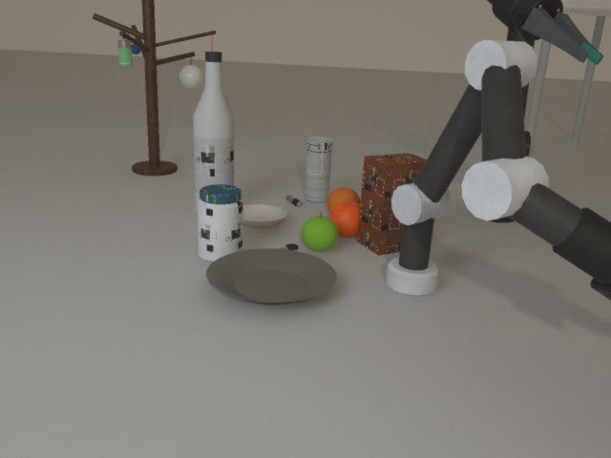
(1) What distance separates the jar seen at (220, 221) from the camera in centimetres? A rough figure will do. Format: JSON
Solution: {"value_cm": 86}
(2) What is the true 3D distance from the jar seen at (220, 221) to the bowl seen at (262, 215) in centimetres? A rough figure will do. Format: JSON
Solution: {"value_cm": 25}
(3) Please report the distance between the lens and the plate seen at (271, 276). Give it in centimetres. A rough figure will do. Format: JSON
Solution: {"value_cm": 85}
